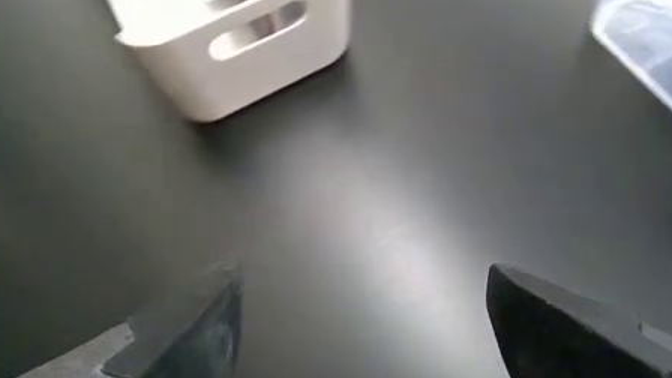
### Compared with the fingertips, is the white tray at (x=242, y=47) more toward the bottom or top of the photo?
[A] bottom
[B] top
B

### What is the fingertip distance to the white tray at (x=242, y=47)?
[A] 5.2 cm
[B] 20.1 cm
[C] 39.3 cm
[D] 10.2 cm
B

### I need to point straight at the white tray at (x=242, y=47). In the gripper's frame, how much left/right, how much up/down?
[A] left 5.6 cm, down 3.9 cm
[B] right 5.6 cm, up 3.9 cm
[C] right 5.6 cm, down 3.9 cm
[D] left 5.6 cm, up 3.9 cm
D

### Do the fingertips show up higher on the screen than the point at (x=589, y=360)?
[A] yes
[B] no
A

